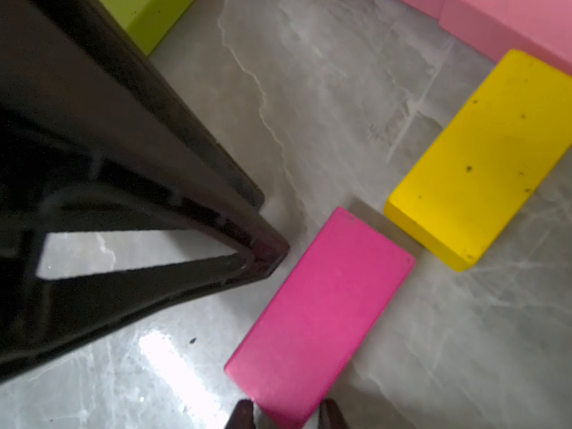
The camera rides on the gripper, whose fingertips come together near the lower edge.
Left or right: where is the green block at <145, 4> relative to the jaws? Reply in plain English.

To reach the green block at <145, 4>, the hand has to go left.

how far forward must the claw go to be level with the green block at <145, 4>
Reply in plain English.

To be level with the green block at <145, 4>, the gripper must still advance 9.9 centimetres.

